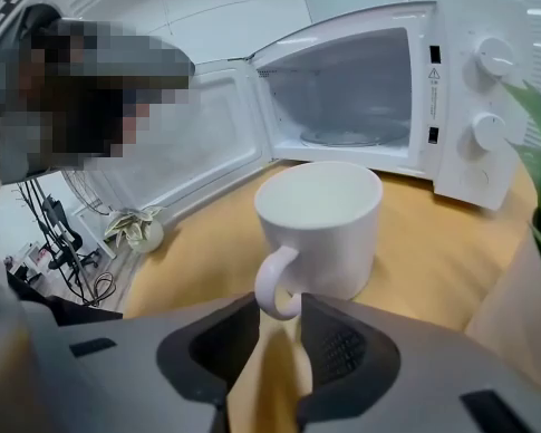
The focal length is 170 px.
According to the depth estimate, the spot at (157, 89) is 96 millimeters from the camera.
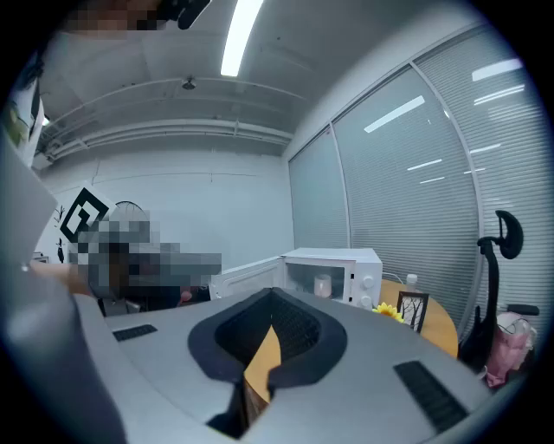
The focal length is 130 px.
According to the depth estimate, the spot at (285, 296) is 92 millimeters from the camera.
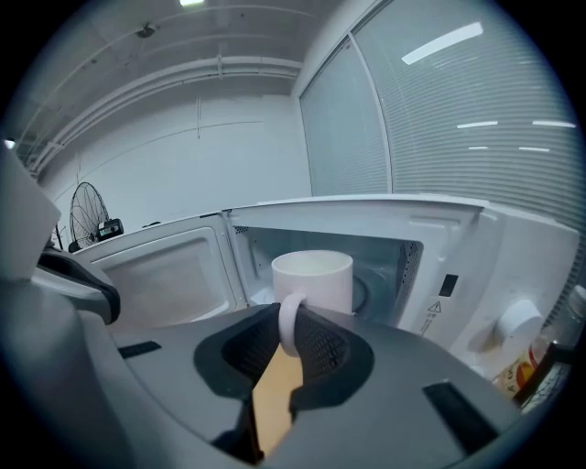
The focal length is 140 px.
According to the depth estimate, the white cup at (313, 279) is 108 millimeters from the camera.
